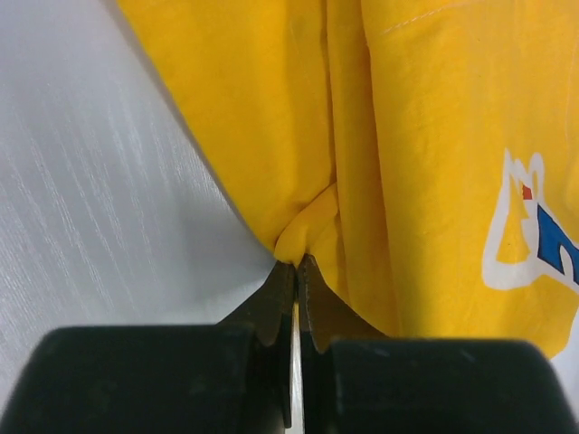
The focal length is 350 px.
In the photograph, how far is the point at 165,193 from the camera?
0.116 m

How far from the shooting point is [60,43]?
0.091 m

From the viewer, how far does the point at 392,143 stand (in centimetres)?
12.5

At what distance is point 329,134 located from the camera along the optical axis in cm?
13.3

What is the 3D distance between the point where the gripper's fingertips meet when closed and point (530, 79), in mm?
151

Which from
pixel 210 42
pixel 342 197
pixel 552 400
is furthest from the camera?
pixel 342 197

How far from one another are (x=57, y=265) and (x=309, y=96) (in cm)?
9.9

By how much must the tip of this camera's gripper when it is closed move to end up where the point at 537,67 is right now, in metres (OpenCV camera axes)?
(0.124, -0.096, 0.029)

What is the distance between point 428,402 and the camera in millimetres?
29

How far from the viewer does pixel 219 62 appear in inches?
4.32

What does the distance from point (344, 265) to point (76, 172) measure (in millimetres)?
101

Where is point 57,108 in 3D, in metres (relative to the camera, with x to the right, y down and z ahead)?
(-0.064, -0.030, 0.095)

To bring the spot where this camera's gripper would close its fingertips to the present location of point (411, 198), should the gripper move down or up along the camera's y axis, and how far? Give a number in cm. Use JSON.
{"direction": "up", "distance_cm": 2.6}

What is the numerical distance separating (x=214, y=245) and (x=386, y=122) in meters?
0.076

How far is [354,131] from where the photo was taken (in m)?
0.130

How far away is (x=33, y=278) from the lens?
10.5cm

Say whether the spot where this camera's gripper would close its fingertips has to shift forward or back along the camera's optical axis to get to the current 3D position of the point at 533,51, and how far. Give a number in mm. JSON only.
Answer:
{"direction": "forward", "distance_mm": 24}

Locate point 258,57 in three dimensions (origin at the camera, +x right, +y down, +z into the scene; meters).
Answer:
(-0.012, -0.052, 0.114)

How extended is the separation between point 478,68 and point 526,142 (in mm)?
68

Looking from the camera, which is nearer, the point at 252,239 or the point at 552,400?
the point at 552,400

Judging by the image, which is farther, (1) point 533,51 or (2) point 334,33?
(1) point 533,51

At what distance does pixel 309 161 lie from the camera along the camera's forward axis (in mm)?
132

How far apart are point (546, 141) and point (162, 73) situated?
205 millimetres

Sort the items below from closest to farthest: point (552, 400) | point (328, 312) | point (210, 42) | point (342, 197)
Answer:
point (552, 400), point (328, 312), point (210, 42), point (342, 197)

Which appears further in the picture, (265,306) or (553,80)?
(553,80)

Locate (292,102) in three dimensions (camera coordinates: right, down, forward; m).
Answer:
(-0.001, -0.040, 0.124)

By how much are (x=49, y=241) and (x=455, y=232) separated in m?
0.142
